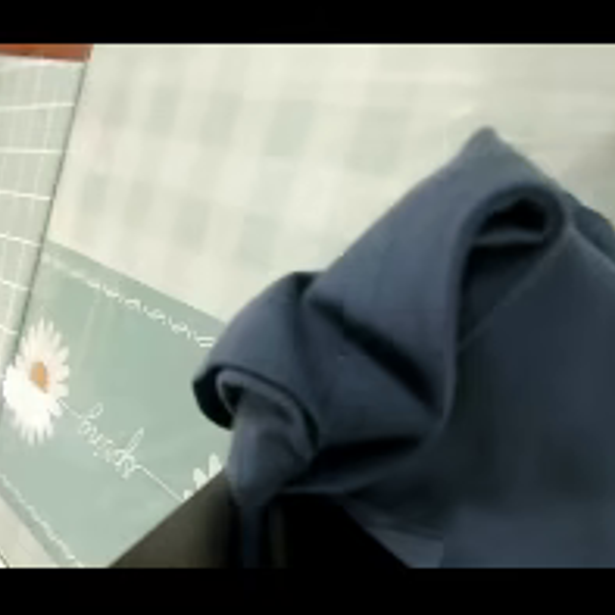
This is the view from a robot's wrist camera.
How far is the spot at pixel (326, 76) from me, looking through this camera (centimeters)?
Roughly 46.0 centimeters.
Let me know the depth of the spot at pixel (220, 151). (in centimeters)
Roughly 53.0 centimeters.
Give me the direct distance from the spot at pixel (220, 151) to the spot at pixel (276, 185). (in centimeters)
Roughly 7.4 centimeters.
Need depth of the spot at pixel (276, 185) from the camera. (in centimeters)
Roughly 48.1 centimeters.
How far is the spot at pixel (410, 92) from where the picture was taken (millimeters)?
Roughly 413 millimeters.
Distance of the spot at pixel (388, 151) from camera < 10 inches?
No.
